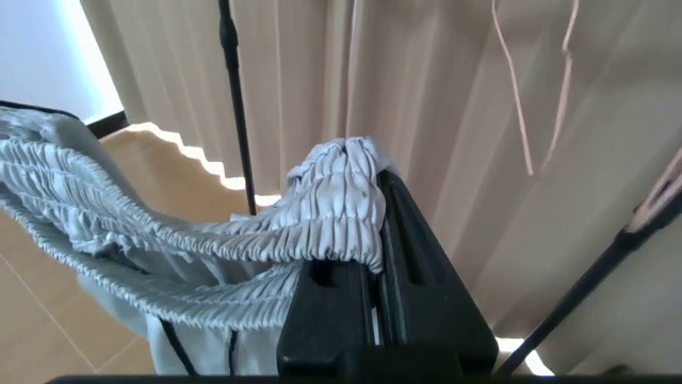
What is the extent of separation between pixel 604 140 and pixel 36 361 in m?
1.487

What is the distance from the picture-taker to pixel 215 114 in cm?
115.0

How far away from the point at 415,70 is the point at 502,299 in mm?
735

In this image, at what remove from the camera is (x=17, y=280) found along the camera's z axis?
44.01 inches

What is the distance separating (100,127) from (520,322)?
74.27 inches

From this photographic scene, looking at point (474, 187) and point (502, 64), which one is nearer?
point (502, 64)

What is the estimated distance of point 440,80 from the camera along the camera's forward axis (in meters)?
0.695

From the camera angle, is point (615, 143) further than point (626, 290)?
No

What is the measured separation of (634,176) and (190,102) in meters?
1.215

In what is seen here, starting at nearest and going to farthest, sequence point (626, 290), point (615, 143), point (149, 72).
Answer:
1. point (615, 143)
2. point (626, 290)
3. point (149, 72)

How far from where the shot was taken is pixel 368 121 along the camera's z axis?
84.9 centimetres

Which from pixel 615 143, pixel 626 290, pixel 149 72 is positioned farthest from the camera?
pixel 149 72

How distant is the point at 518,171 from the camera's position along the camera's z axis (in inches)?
29.66

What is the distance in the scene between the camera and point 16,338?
100.0 centimetres

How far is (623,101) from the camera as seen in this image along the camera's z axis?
0.582m

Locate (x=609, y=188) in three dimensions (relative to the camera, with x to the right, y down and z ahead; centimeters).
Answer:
(54.1, -0.7, 68.3)

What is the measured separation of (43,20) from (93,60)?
0.690ft

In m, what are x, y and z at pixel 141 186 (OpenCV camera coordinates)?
(-0.810, -0.024, 1.421)

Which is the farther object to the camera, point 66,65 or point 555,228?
point 66,65

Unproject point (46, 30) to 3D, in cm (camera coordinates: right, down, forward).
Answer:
(-112.3, -62.2, 132.1)

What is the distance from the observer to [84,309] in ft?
3.456

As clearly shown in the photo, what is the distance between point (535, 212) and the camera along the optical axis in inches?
31.31

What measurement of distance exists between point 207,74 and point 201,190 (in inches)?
19.01
